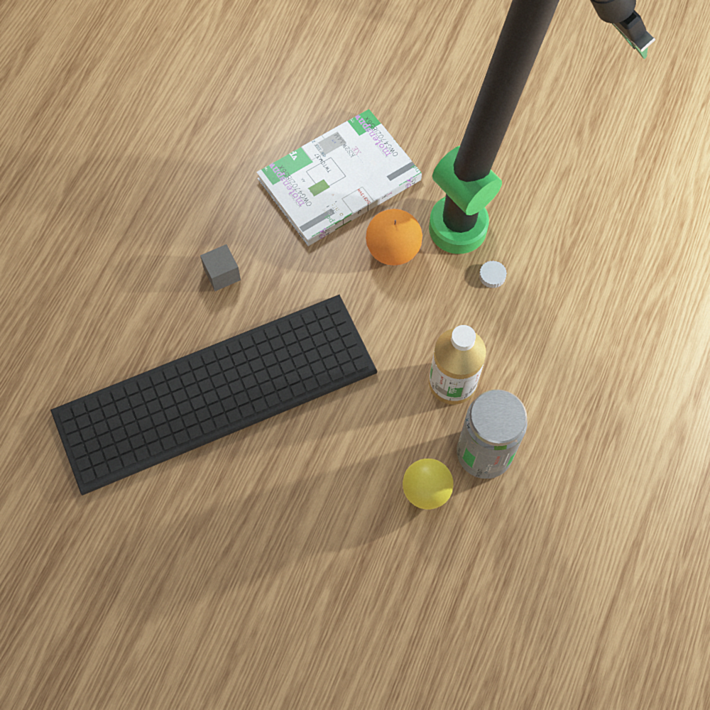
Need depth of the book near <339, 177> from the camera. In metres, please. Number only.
1.64

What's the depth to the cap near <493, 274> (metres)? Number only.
1.59

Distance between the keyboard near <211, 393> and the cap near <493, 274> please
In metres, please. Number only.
0.44

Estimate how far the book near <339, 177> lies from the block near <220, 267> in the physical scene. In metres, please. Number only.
0.24

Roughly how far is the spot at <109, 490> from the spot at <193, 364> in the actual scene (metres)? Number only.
0.21

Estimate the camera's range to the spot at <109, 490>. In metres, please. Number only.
1.47

